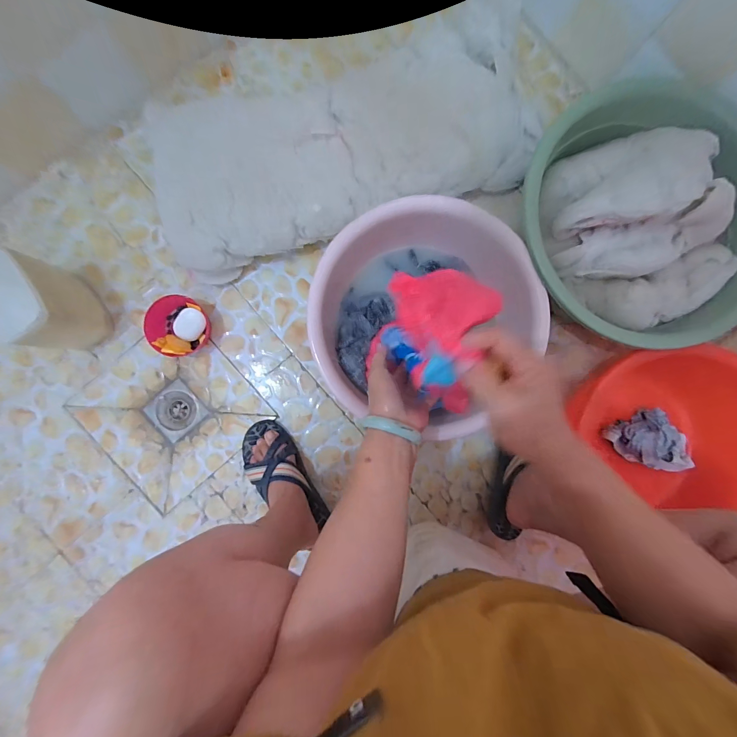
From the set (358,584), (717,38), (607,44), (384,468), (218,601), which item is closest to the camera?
(218,601)

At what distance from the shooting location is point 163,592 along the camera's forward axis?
21.5cm

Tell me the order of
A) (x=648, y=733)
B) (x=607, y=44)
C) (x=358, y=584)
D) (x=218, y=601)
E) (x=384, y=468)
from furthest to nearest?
1. (x=607, y=44)
2. (x=384, y=468)
3. (x=358, y=584)
4. (x=218, y=601)
5. (x=648, y=733)

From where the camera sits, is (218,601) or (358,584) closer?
(218,601)

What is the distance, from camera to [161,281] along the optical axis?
662 mm

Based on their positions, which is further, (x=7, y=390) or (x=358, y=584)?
(x=7, y=390)

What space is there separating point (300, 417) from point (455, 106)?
645 millimetres

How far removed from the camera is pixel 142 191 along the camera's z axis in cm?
67.3

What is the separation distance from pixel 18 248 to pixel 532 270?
944 millimetres

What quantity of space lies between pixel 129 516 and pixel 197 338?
0.373 metres

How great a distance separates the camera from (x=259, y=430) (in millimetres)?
659

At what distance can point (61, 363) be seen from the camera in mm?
657

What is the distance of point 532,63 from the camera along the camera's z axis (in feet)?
2.301

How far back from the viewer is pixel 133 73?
2.038ft

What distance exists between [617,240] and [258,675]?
74.1 centimetres

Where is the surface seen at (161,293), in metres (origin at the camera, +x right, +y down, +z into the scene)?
(-0.412, -0.149, 0.660)

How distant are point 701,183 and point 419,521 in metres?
0.737

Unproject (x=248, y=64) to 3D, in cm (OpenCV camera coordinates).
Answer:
(-24.5, -62.3, 67.9)

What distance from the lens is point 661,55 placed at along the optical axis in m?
0.578

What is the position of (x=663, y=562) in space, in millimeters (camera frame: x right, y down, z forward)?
(230, 151, 259)

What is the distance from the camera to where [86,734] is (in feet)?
0.554

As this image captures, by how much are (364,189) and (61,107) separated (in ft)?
1.819

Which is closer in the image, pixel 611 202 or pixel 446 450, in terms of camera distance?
pixel 611 202
